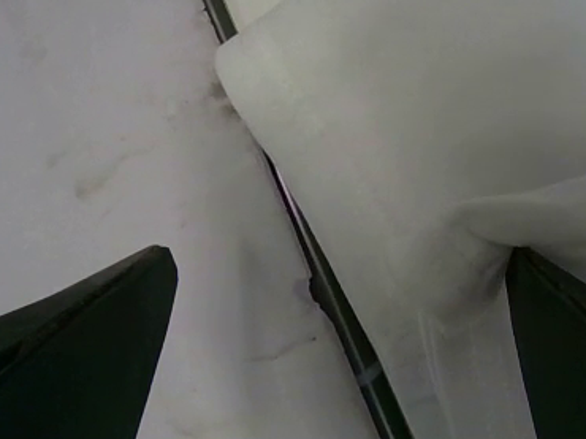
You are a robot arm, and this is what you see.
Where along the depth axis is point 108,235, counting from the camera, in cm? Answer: 23.8cm
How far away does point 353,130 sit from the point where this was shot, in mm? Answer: 170mm
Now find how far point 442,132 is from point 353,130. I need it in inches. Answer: 1.0in
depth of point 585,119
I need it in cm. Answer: 13.5cm
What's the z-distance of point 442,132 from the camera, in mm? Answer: 155mm
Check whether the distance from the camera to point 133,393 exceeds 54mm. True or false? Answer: True
